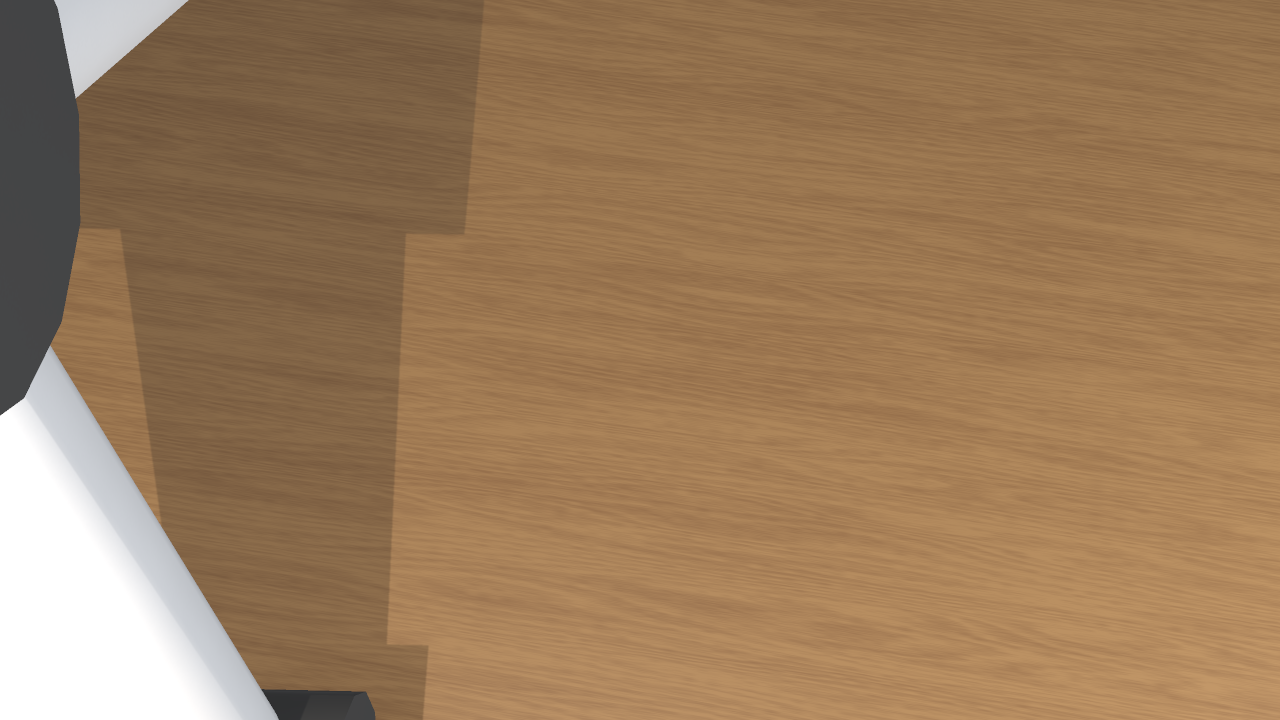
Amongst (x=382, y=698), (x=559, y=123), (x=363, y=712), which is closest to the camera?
(x=363, y=712)

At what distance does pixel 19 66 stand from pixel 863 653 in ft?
1.807

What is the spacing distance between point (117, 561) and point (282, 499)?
40.5cm

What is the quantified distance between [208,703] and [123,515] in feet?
0.320

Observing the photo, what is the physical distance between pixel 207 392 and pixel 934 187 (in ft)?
1.388

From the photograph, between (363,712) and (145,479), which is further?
(145,479)

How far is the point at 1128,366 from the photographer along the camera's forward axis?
2.558ft

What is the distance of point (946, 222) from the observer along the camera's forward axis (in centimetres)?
81.4

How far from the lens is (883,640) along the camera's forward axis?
28.56 inches

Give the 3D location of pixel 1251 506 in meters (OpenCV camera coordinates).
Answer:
(0.319, 0.077, 0.749)

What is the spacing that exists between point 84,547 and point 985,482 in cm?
52.1

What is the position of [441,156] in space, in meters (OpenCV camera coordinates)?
(-0.116, -0.118, 0.835)

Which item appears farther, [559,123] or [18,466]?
[559,123]

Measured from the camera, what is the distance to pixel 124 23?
1.156ft

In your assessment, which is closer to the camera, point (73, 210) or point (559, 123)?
point (73, 210)

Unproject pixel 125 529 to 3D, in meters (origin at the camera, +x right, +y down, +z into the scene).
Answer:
(-0.129, 0.043, 0.361)

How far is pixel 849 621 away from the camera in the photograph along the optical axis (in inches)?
28.71

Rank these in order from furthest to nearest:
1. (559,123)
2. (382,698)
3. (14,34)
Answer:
(559,123), (382,698), (14,34)

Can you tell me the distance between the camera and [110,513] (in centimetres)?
35.0

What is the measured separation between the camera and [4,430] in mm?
298

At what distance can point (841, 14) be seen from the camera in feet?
2.849

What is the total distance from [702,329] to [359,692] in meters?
0.302

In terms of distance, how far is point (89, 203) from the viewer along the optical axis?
0.826 m
